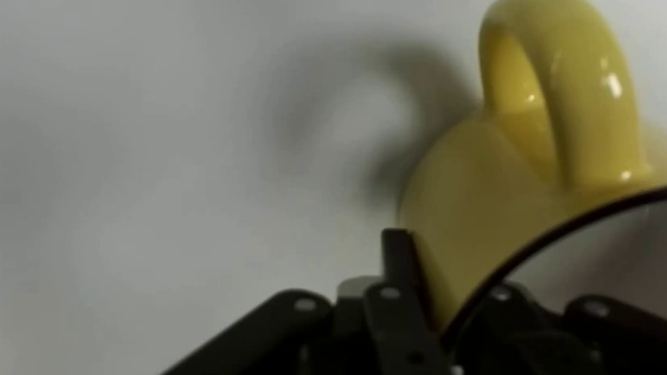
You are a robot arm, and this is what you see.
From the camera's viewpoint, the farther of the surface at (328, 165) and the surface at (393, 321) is the surface at (328, 165).
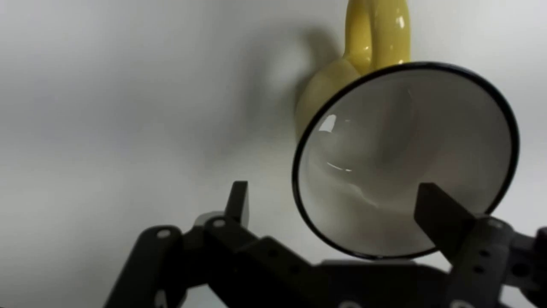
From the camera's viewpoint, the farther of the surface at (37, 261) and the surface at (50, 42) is the surface at (37, 261).
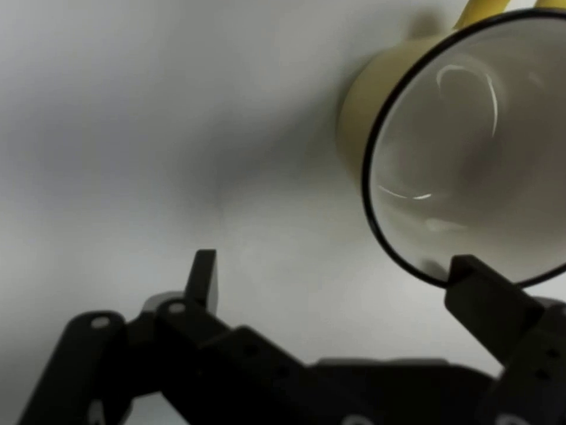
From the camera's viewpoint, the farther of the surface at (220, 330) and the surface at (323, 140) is the surface at (323, 140).
